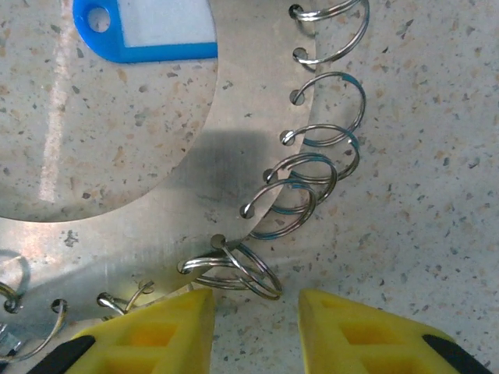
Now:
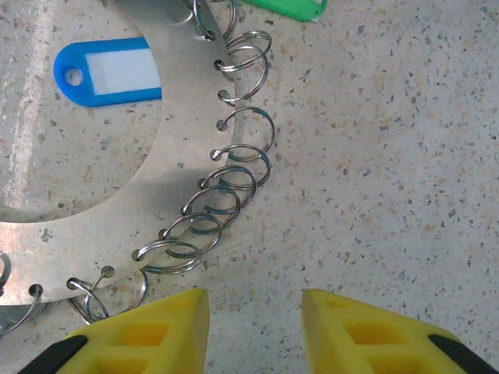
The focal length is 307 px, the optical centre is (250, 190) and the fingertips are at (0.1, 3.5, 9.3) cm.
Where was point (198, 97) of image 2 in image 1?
[266, 58]
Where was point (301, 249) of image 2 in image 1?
[381, 259]
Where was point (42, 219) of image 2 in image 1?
[64, 214]
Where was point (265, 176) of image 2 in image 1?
[350, 168]
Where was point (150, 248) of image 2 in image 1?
[200, 259]
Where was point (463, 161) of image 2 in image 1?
out of view
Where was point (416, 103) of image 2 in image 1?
out of view
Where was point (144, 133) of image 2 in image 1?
[190, 105]
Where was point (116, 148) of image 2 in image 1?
[154, 124]
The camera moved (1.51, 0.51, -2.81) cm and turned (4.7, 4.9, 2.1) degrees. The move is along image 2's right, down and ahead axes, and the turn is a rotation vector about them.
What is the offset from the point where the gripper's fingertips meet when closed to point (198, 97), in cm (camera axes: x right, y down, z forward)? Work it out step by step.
Match in image 1: (266, 58)
Lens distortion: small
Without the rotation = (266, 58) rotated by (-4.7, -4.9, -2.1) degrees = (235, 87)
Shift in x = 235 - 198 = 37 px
Pixels from centre = 235 - 250 = -15 px
Depth = (focal length * move right - pixels from centre * move ahead) / shift = (307 * 1.51 - (-15) * (-2.81)) / 37 = (463.57 - 42.15) / 37 = 421.42 / 37 = 11.4 cm
Right of the camera = (x - centre x) * depth / focal length = (198 - 250) * 11.4 / 307 = -1.9 cm
Down from the camera = (y - centre y) * depth / focal length = (97 - 190) * 11.4 / 307 = -3.5 cm
Offset = (right, down, depth) - fingertips = (-1.9, -3.5, 11.4) - (0.1, 3.5, 9.3) = (-2.0, -7.0, 2.1) cm
Between the fingers? no
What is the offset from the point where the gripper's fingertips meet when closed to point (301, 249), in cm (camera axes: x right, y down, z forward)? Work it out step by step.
Match in image 1: (381, 259)
Lens distortion: small
Without the rotation = (381, 259) rotated by (-4.7, -4.9, -2.1) degrees = (356, 279)
Shift in x = 356 - 301 = 55 px
Pixels from centre = 356 - 250 = 106 px
Depth = (focal length * move right - pixels from centre * move ahead) / shift = (307 * 1.51 - 106 * (-2.81)) / 55 = (463.57 - (-297.86)) / 55 = 761.43 / 55 = 13.8 cm
Right of the camera = (x - centre x) * depth / focal length = (301 - 250) * 13.8 / 307 = 2.3 cm
Down from the camera = (y - centre y) * depth / focal length = (249 - 190) * 13.8 / 307 = 2.7 cm
Offset = (right, down, depth) - fingertips = (2.3, 2.7, 13.8) - (0.1, 3.5, 9.3) = (2.2, -0.8, 4.5) cm
Between the fingers? no
